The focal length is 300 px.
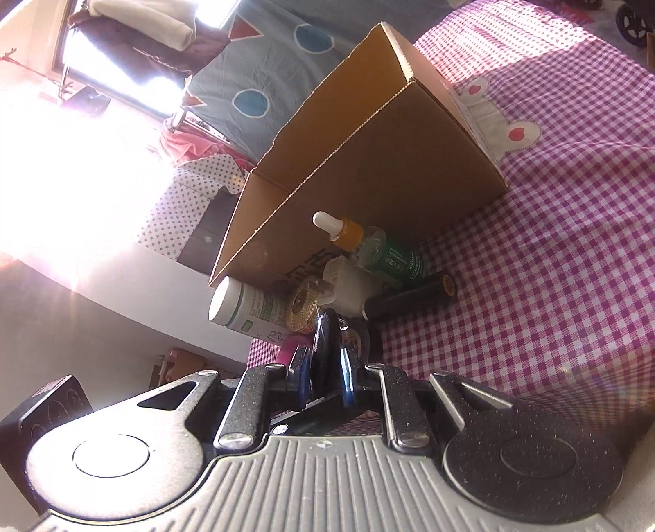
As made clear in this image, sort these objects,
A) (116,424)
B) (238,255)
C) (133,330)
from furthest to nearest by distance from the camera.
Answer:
(133,330) → (238,255) → (116,424)

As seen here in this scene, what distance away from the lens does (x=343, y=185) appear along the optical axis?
0.622 feet

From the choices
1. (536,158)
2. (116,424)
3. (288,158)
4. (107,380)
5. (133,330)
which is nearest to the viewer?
(116,424)

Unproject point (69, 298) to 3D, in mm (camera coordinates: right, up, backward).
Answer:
(-862, -65, -763)

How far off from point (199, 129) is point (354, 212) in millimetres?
1876

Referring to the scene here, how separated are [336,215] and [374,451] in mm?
178

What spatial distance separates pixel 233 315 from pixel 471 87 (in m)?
0.337

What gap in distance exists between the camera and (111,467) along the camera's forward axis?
0.040 metres

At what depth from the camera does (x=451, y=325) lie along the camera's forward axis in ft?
0.597

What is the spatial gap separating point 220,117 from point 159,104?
698 mm

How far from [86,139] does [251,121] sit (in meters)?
1.236

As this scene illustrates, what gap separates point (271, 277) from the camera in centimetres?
29.7

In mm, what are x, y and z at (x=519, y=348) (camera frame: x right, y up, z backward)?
(104, -37, -137)

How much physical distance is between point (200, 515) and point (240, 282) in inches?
10.49

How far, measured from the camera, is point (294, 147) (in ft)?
1.273

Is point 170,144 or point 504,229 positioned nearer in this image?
point 504,229

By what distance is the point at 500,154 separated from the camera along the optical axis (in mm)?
194

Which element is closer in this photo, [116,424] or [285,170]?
[116,424]

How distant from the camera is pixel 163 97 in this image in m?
1.694

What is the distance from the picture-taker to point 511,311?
0.492ft

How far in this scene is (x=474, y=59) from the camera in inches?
10.11

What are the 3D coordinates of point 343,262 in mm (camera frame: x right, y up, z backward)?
(14, 13, -235)

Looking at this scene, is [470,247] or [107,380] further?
[107,380]
